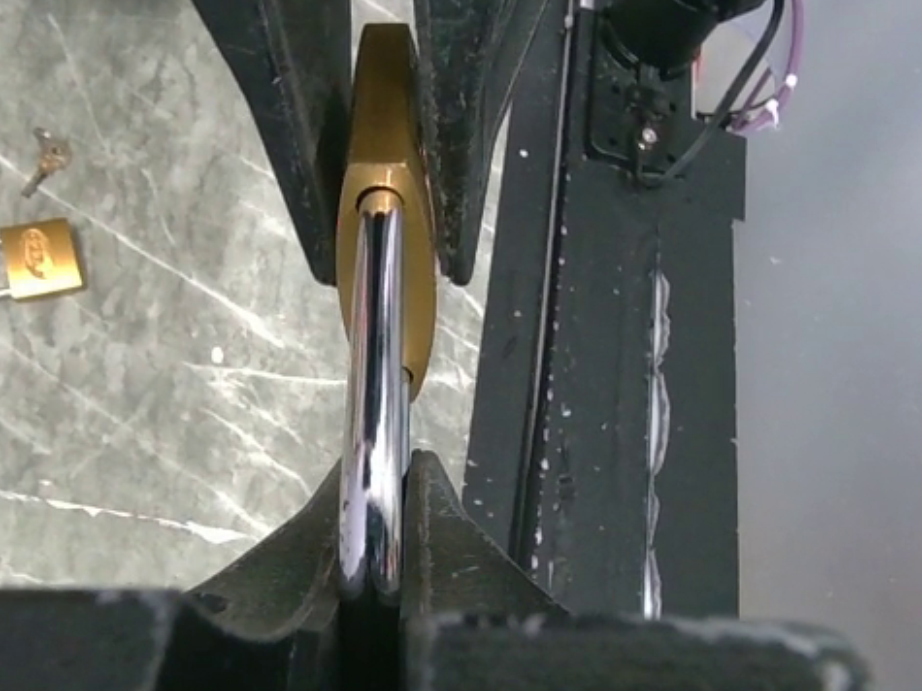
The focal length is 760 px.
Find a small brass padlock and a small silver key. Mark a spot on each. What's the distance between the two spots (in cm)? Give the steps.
Small brass padlock: pixel (37, 251), depth ≈ 35.9 cm
Small silver key: pixel (55, 150), depth ≈ 38.7 cm
Gap across the image ≈ 5.7 cm
Depth gap = 38.7 − 35.9 = 2.8 cm
Straight-line distance = √(gap across the image² + depth gap²) = √(5.7² + 2.8²) = 6.4 cm
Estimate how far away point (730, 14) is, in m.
0.424
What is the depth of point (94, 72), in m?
0.406
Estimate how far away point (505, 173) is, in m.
0.456
